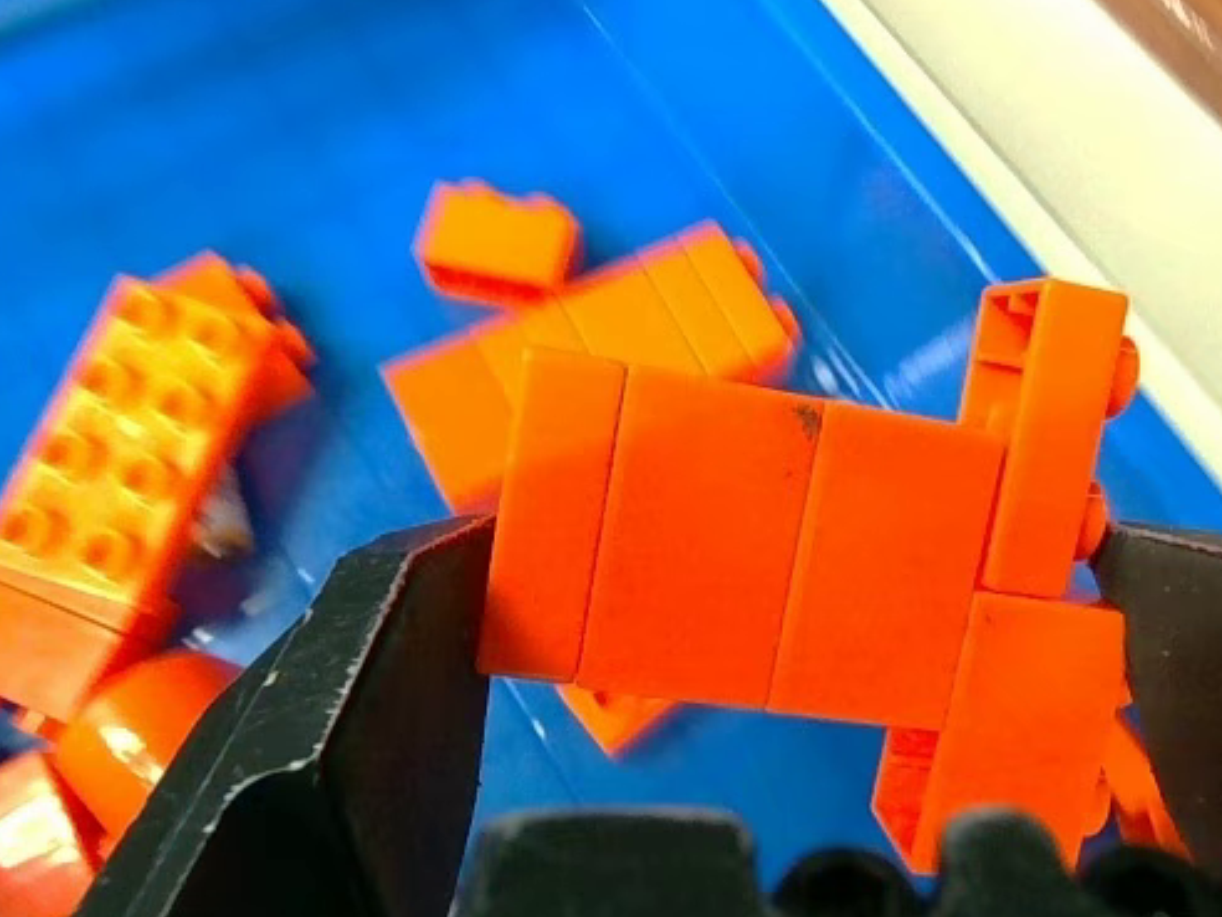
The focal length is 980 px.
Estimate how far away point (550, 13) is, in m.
0.232
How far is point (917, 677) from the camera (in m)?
0.097
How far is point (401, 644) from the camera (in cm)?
7.0
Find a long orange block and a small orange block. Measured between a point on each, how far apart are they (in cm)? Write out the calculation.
Long orange block: pixel (900, 485), depth ≈ 9.5 cm
Small orange block: pixel (557, 470), depth ≈ 9.3 cm
Difference in the image plane ≈ 3.3 cm
Depth difference = 9.5 - 9.3 = 0.2 cm
Total distance = √(difference in the image plane² + depth difference²) = √(3.3² + 0.2²) = 3.3 cm
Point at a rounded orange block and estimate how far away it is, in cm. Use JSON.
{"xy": [132, 726], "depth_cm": 15.2}
